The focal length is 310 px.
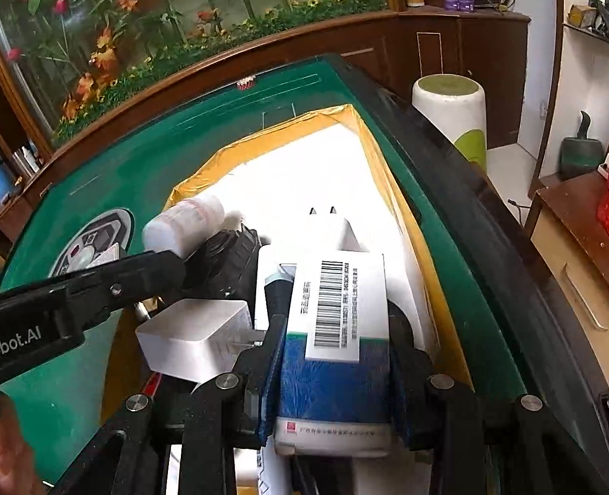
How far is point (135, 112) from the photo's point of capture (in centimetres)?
109.6

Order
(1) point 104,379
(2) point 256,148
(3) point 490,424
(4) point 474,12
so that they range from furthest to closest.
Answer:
(4) point 474,12 > (2) point 256,148 > (1) point 104,379 > (3) point 490,424

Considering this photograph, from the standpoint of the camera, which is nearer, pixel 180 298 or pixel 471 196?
pixel 180 298

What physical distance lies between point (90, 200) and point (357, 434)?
54.8 centimetres

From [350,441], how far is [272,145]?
0.744ft

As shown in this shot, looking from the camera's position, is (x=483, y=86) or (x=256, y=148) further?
(x=483, y=86)

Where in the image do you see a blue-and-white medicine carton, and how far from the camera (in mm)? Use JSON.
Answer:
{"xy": [336, 325], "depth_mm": 98}

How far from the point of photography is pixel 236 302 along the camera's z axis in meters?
0.152

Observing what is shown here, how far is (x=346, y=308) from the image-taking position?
101 mm

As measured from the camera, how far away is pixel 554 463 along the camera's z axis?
0.132 feet

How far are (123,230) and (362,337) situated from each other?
1.098 feet

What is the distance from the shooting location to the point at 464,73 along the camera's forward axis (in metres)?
1.013

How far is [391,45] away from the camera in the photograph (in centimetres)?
105.6

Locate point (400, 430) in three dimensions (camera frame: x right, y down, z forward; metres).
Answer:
(0.025, 0.050, 0.069)

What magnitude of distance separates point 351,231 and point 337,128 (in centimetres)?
12.5

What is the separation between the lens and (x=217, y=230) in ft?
0.645

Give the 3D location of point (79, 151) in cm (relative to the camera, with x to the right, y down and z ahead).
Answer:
(-111.4, -46.5, 114.0)

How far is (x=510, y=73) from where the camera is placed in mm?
998
